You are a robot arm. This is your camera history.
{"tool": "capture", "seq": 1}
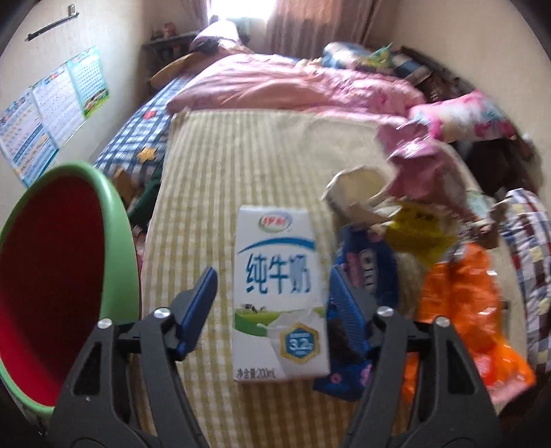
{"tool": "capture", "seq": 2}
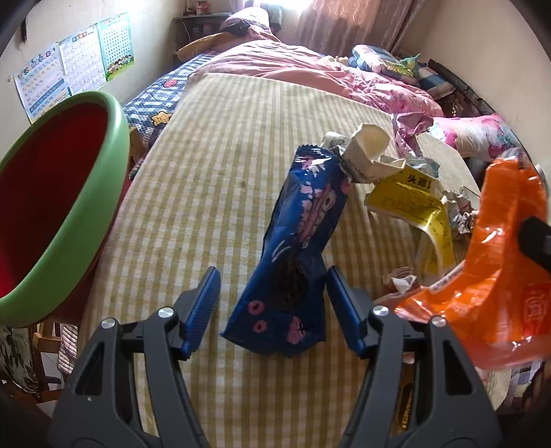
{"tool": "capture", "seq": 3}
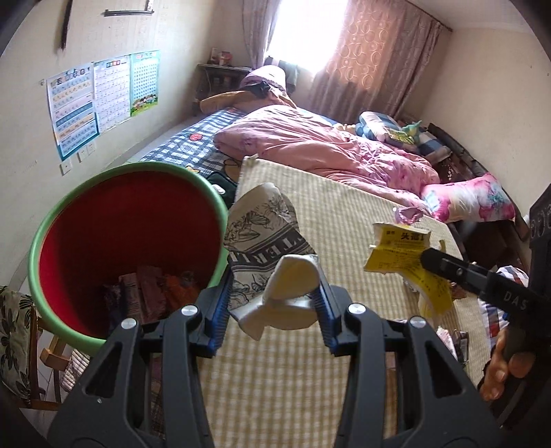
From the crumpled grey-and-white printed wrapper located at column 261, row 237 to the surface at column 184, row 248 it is 22 cm.
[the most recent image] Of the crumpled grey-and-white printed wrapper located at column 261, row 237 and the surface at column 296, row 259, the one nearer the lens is the surface at column 296, row 259.
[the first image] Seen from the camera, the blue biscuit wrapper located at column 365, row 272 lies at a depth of 13 cm.
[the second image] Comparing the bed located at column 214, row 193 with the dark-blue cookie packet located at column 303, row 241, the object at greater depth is the bed.
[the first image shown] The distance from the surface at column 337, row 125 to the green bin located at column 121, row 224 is 29 cm.
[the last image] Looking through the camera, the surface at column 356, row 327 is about 7 cm away.
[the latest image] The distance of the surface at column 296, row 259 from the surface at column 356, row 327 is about 4 cm.
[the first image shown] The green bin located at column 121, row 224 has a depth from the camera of 12 cm.
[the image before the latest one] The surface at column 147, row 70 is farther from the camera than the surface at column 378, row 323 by 146 cm.
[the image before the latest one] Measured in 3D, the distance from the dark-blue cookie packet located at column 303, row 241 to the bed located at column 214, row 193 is 9 cm.
